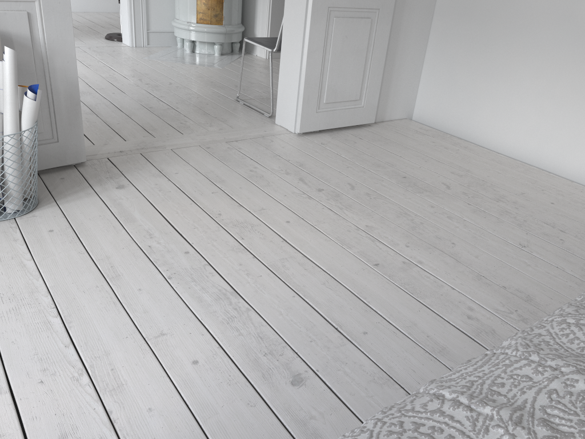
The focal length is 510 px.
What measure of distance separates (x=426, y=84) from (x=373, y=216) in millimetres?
1851

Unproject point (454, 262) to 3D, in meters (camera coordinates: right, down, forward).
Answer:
(0.64, 0.18, 2.00)

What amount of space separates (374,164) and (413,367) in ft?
5.33

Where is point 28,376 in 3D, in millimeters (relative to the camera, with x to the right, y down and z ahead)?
(-675, 407, 1295)

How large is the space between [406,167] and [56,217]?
6.06 ft

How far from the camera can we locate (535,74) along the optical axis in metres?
3.07

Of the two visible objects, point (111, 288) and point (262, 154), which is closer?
point (111, 288)

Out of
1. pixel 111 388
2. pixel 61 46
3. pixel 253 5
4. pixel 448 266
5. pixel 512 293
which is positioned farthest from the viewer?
pixel 253 5

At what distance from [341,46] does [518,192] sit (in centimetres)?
136

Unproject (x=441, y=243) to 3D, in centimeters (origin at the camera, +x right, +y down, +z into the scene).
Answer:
(63, 11, 214)

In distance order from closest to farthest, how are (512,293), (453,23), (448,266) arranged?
(512,293) < (448,266) < (453,23)

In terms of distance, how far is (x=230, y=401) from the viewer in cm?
129

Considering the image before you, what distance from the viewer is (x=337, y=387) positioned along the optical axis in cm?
136

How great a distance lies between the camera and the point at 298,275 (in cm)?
183

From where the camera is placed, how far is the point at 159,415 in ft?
4.03

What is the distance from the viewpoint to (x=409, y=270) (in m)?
1.92

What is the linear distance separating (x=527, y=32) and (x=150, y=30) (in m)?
3.90

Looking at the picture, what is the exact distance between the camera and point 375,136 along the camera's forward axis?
11.1 ft

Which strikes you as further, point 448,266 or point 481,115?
point 481,115

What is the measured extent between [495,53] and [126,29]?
385 centimetres

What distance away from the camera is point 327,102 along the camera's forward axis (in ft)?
10.7

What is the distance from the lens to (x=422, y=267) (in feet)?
6.38

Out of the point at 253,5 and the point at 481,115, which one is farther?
the point at 253,5
